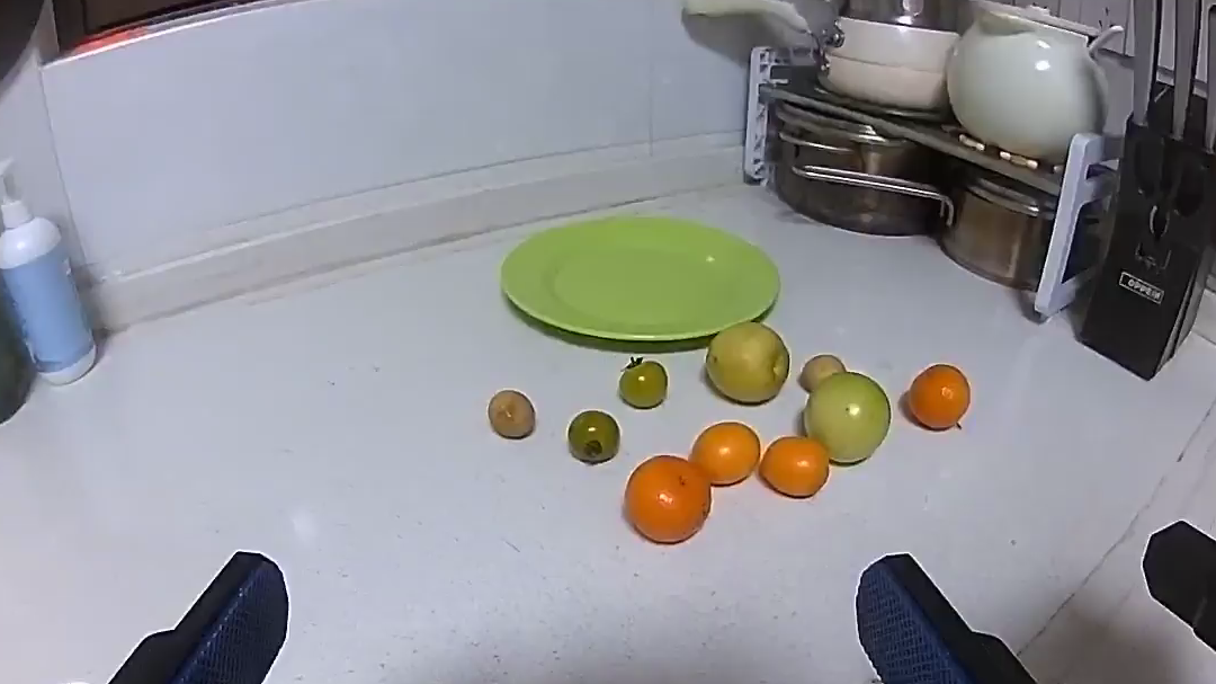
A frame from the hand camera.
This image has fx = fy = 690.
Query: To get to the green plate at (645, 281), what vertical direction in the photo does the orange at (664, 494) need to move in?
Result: up
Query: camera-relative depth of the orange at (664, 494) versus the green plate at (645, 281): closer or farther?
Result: closer
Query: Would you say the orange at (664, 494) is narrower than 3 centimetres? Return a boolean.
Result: false
